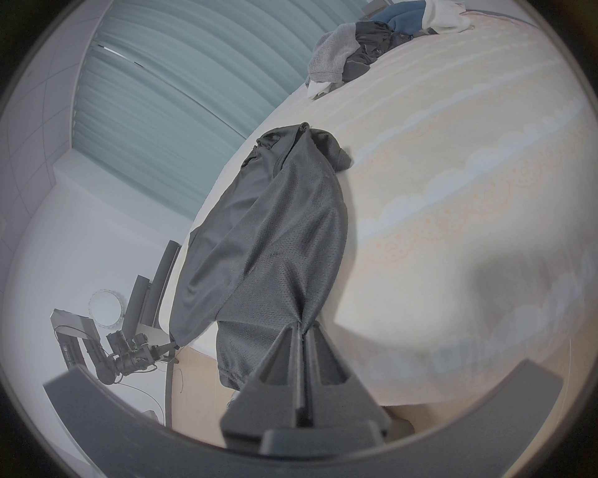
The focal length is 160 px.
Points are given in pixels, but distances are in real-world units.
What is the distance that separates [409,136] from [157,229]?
2883 mm

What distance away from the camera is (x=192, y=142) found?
1.409 m

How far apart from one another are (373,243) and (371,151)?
0.086 m

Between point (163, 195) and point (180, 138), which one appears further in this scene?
point (163, 195)

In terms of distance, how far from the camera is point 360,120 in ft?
0.507

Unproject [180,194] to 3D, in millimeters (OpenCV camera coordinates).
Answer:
(-1734, -645, 1996)

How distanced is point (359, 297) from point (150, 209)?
300.7 cm

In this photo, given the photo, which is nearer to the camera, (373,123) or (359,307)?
(359,307)

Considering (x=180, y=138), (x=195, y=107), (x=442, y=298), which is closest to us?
(x=442, y=298)

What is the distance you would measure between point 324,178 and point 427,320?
0.117m

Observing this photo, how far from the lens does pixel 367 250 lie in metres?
0.089

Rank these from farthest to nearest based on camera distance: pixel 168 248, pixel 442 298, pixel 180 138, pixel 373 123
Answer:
pixel 168 248, pixel 180 138, pixel 373 123, pixel 442 298

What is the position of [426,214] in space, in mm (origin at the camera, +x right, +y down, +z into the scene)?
(67, -13, 71)

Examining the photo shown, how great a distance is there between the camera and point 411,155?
0.090m

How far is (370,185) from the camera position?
0.107 meters

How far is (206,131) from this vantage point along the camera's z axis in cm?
134.2

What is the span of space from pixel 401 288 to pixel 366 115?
188 millimetres

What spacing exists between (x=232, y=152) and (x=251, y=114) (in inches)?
18.81

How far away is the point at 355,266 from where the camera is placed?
0.090 metres

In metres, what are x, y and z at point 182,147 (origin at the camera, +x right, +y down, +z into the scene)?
(-1.315, -1.042, 1.432)

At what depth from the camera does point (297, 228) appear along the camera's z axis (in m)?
0.125

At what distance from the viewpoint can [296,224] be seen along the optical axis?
0.132 metres

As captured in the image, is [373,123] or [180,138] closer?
[373,123]
